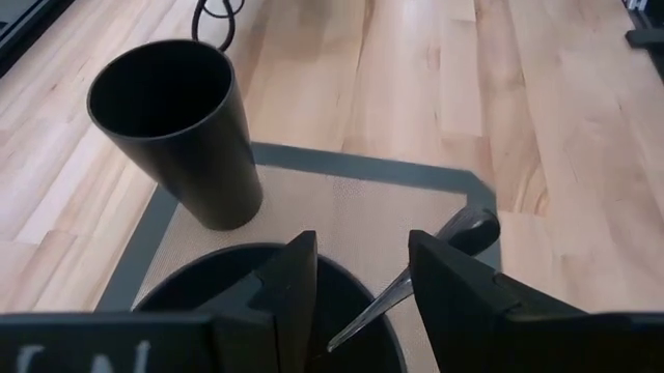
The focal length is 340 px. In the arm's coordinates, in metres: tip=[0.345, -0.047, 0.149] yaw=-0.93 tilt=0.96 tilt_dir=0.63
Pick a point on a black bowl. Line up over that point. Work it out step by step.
Black bowl: at (369, 353)
Where the gripper would land: (350, 320)
Gap right in the picture ≈ 0.010 m
Gap up in the picture ≈ -0.015 m
Picture right, in the arm's axes = (cos(yaw), sin(yaw)) = (cos(-0.93), sin(-0.93)) = (0.598, -0.802)
Picture up, in the arm's axes = (-sin(yaw), cos(yaw)) = (0.802, 0.598)
Move = gap right × picture right + gap up × picture up = 0.010 × (0.598, -0.802) + (-0.015) × (0.802, 0.598) = (-0.006, -0.017) m
Goal = tip + move = (0.345, -0.047) + (-0.006, -0.017) = (0.339, -0.064) m
Distance to move = √((-0.006)² + (-0.017)²) = 0.018 m
Already lined up (within 0.02 m)? 0.018 < 0.02, so yes
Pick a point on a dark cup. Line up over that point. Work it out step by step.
Dark cup: at (164, 98)
Where the gripper would land: (350, 320)
Gap right in the picture ≈ -0.118 m
Gap up in the picture ≈ 0.121 m
Picture right, in the arm's axes = (cos(yaw), sin(yaw)) = (cos(-0.93), sin(-0.93)) = (0.598, -0.802)
Picture up, in the arm's axes = (-sin(yaw), cos(yaw)) = (0.802, 0.598)
Move = gap right × picture right + gap up × picture up = -0.118 × (0.598, -0.802) + 0.121 × (0.802, 0.598) = (0.026, 0.167) m
Goal = tip + move = (0.345, -0.047) + (0.026, 0.167) = (0.371, 0.120) m
Distance to move = √(0.026² + 0.167²) = 0.169 m
Already lined up (within 0.02 m)? 0.169 ≥ 0.02, so no
